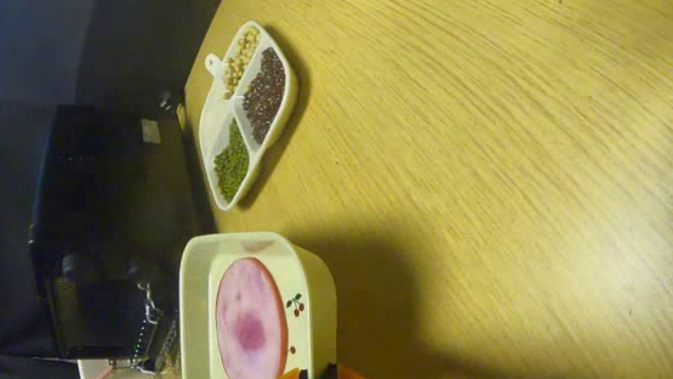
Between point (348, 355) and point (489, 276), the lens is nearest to point (489, 276).
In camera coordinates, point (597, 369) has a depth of 0.100 metres.
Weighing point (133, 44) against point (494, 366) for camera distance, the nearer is point (494, 366).
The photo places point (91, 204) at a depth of 0.311 metres.
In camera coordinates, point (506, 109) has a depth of 0.146 metres.
